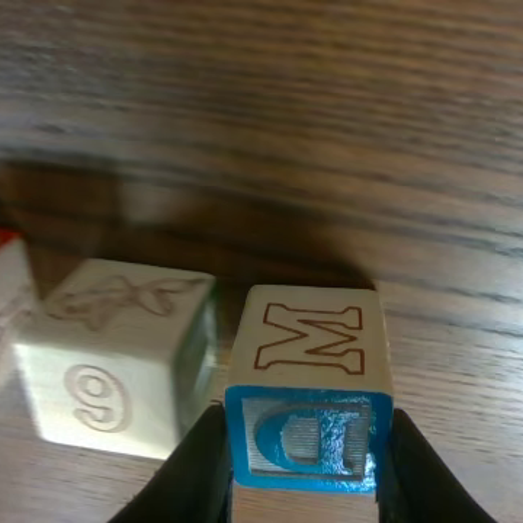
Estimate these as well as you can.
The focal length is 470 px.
Does the blue-faced cube at (307,392) stretch wider than 3 inches?
(A) Yes (B) No
(B)
camera to the blue-faced cube at (307,392) distance pls
(A) 2 inches (B) 3 inches
(B)
